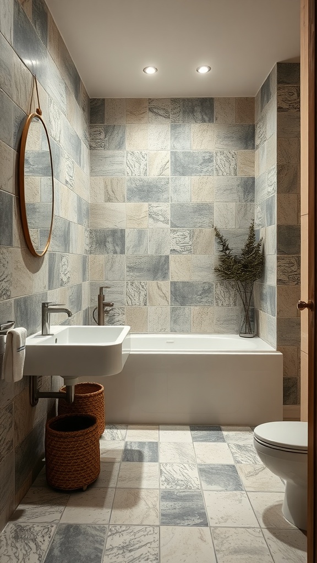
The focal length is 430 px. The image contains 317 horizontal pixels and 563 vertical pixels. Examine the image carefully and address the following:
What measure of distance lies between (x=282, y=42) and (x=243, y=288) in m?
2.03

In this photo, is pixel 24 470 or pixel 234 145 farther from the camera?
pixel 234 145

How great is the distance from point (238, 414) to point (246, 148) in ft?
7.92

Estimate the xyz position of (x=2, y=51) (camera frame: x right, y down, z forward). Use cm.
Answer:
(-70, -104, 192)

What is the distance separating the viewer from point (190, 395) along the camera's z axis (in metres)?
3.29

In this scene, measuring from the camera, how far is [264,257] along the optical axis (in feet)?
12.2

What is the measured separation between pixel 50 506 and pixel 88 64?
10.2ft

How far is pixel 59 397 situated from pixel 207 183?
247 cm

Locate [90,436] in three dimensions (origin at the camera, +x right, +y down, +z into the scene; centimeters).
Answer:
(-37, 84, 230)

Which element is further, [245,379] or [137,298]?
[137,298]

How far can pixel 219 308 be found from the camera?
13.3 ft

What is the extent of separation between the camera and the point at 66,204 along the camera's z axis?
3160mm

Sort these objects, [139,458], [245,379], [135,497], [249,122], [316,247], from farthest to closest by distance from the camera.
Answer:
[249,122], [245,379], [139,458], [135,497], [316,247]

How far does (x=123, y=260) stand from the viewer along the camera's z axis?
406 centimetres

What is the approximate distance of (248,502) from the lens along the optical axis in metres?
2.20

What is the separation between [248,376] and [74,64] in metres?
2.80

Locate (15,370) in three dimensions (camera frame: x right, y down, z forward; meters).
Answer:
(-0.62, 0.39, 1.84)

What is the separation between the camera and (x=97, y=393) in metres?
2.76

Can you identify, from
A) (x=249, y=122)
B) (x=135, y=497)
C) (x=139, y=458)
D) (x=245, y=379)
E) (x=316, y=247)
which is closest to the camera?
(x=316, y=247)

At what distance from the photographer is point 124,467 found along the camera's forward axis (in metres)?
2.58

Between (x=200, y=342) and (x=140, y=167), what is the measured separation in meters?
1.74

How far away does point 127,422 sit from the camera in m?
3.30

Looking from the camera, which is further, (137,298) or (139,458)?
(137,298)
